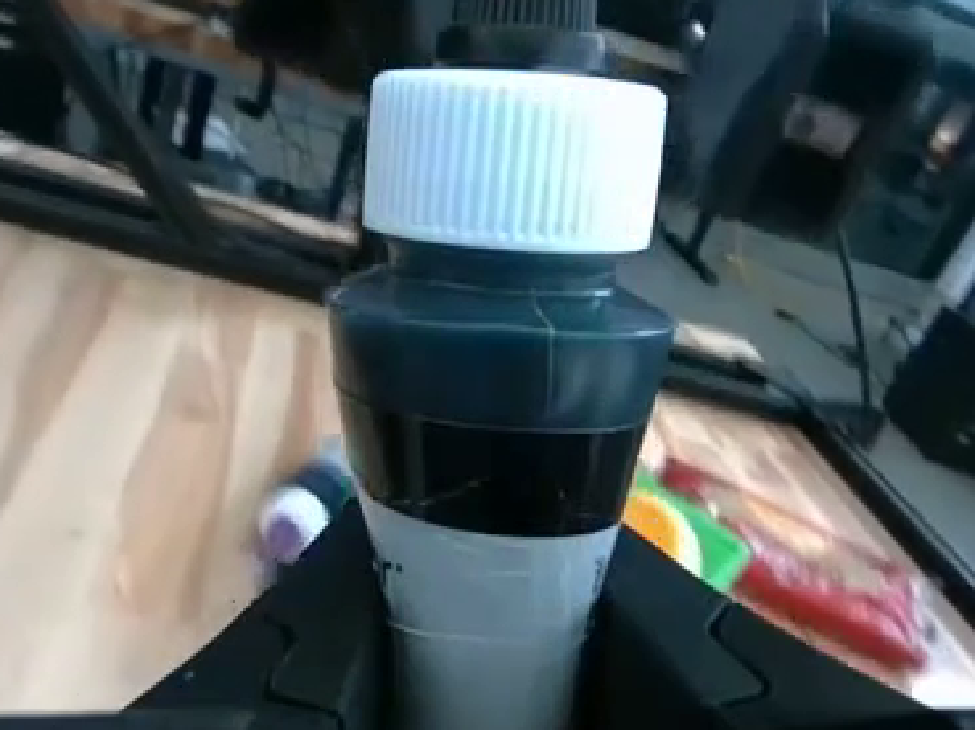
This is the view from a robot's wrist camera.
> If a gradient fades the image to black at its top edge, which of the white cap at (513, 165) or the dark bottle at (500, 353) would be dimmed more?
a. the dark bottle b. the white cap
b
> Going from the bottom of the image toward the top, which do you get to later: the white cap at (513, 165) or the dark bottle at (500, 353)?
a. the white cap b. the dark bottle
a
